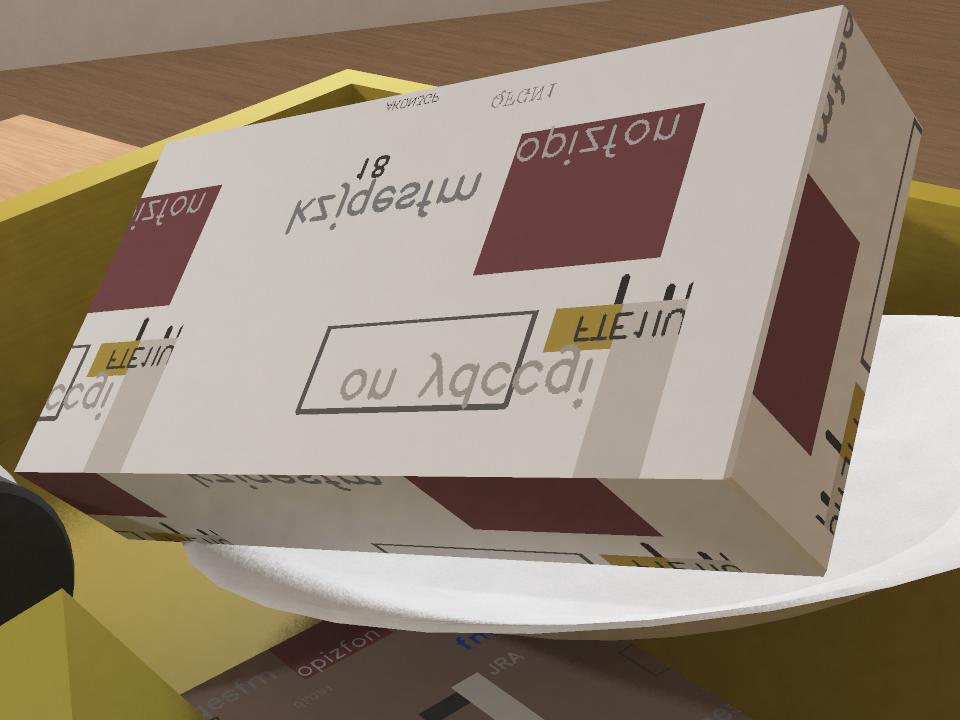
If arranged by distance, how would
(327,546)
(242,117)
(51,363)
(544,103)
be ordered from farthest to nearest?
(242,117)
(51,363)
(327,546)
(544,103)

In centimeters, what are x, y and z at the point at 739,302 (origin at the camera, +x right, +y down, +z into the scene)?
(4.1, -0.9, 24.2)

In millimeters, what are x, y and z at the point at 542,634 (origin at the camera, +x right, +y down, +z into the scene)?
(12, 55, 307)

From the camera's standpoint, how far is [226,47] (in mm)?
3366

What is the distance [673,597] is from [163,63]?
3110 mm

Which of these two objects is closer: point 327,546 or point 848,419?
point 848,419

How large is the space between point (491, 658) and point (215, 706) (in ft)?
0.201

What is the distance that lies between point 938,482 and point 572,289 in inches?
5.44

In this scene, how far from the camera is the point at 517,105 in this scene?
0.302m

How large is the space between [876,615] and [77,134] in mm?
520

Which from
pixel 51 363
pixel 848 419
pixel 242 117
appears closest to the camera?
pixel 848 419

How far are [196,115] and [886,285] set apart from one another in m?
2.786

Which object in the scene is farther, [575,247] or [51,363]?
[51,363]

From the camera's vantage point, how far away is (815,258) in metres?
0.250

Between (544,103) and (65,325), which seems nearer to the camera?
(544,103)

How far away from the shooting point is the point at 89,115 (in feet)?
9.738

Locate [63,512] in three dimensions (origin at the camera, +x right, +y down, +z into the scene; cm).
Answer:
(-12.4, 4.6, 46.0)

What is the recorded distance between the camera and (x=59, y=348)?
0.508 m

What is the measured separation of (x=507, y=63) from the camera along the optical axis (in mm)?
3197

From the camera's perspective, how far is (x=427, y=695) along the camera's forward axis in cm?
33.3

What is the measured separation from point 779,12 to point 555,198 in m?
3.366

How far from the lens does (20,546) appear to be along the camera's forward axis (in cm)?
35.0

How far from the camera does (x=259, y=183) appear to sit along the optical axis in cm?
34.3
